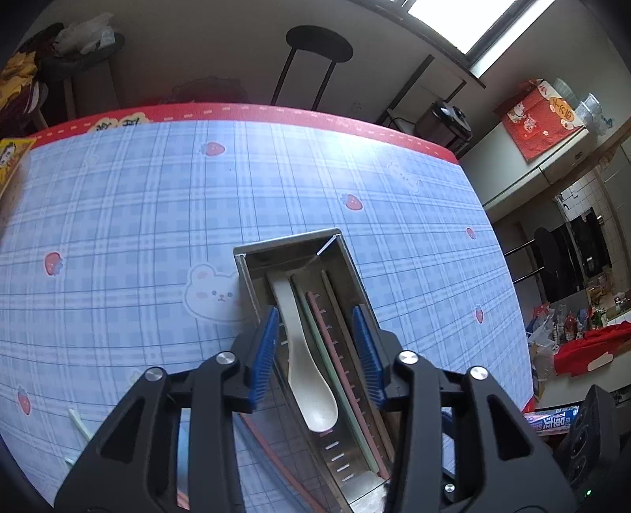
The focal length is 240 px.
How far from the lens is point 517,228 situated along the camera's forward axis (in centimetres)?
185.1

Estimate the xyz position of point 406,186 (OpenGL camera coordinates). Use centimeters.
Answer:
(14.4, 10.7, -35.8)

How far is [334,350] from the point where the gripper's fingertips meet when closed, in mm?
96

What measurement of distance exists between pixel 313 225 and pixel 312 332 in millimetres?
112

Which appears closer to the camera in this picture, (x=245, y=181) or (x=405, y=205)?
(x=245, y=181)

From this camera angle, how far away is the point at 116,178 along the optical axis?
187mm

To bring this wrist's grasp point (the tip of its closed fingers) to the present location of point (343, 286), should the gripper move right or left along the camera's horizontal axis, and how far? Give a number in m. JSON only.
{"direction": "right", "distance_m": 0.025}

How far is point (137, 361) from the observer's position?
142mm

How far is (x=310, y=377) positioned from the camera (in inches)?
7.03

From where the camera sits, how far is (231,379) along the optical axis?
68 millimetres

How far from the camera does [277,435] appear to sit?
0.529ft

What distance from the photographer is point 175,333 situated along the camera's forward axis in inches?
6.55

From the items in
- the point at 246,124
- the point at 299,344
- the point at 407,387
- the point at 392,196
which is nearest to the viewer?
the point at 407,387

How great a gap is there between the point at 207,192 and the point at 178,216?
40mm

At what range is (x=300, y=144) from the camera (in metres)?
0.304

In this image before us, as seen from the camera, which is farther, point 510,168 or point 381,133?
point 510,168

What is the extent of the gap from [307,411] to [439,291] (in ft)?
0.763

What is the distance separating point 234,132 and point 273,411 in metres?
0.310

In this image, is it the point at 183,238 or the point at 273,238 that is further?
the point at 273,238

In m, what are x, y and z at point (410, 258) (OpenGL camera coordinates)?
(0.123, -0.006, -0.298)

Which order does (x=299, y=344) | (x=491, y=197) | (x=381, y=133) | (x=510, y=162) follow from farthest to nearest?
(x=491, y=197) > (x=510, y=162) > (x=381, y=133) > (x=299, y=344)

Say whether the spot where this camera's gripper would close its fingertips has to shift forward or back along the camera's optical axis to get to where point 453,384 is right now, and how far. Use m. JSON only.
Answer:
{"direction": "back", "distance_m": 0.065}

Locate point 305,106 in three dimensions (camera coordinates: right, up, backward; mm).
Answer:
(-48, 712, -1024)

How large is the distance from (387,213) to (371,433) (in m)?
0.267

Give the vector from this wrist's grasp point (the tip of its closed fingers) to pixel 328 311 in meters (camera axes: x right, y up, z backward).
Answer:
(0.013, -0.020, -0.095)

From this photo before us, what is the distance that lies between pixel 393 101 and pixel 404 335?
1.351 meters

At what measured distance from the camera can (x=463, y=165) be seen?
60.07 inches
